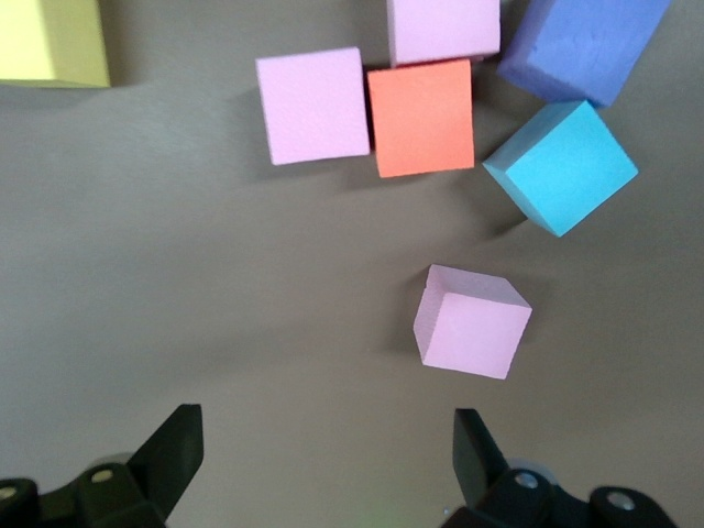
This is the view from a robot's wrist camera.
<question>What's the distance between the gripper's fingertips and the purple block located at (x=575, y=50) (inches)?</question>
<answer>9.6 in.</answer>
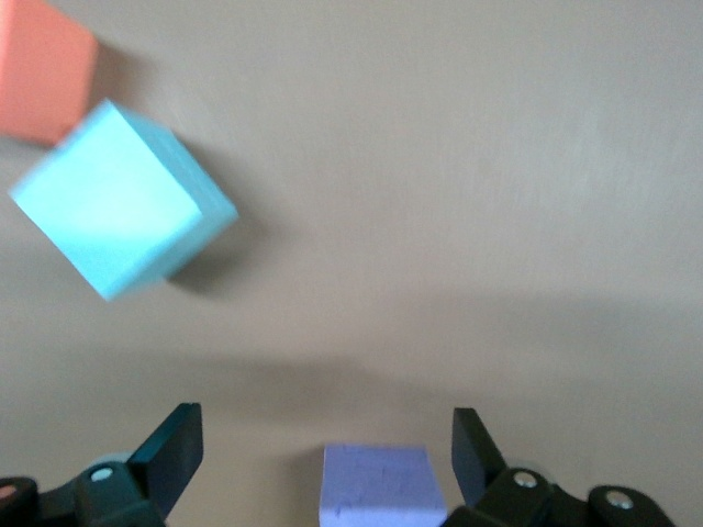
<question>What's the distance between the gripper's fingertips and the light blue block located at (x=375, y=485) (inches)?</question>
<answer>3.2 in.</answer>
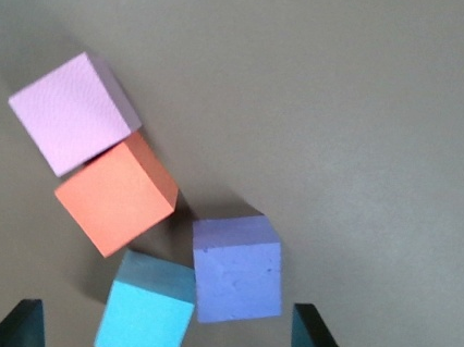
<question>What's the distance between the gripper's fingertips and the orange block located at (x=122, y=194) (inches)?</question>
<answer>5.5 in.</answer>
